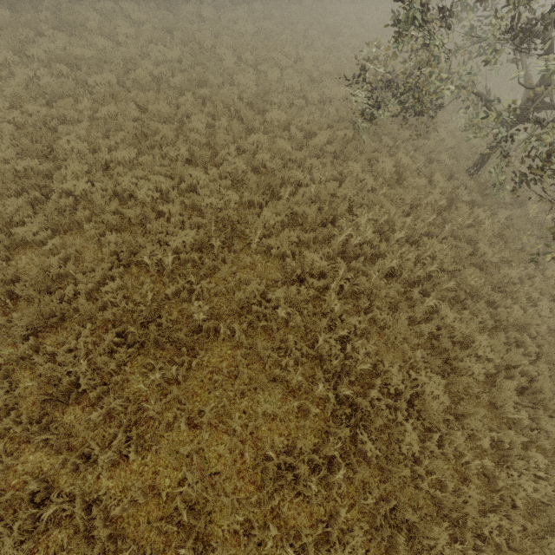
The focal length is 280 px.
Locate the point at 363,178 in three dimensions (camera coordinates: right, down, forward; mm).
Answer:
(2740, -3153, 8812)

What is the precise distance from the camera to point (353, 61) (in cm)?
1504

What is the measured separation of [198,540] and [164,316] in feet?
11.9

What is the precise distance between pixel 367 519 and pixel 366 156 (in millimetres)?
10045

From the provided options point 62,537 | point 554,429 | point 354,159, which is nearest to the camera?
point 62,537

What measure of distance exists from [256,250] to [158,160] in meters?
3.94

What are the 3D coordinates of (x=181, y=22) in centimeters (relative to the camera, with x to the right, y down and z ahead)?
(-445, -1187, 1290)

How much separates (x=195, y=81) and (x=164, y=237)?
7105 mm

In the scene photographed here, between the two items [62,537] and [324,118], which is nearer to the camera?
[62,537]

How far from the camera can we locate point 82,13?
12125 millimetres

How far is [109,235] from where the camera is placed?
6504 mm

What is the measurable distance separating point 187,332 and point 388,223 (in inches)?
250

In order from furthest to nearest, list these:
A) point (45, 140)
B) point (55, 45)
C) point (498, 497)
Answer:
point (55, 45) → point (45, 140) → point (498, 497)

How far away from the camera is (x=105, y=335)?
4.87 m

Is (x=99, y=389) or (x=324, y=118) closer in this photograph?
(x=99, y=389)

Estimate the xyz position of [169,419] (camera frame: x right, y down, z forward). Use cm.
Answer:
(-185, 243, 477)

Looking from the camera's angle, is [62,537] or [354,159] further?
[354,159]

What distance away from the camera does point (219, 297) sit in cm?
571

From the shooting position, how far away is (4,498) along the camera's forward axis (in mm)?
3555

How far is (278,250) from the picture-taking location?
271 inches

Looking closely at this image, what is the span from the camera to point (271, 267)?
6.90 metres

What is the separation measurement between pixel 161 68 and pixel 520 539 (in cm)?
1531

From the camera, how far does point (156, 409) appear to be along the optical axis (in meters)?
4.64
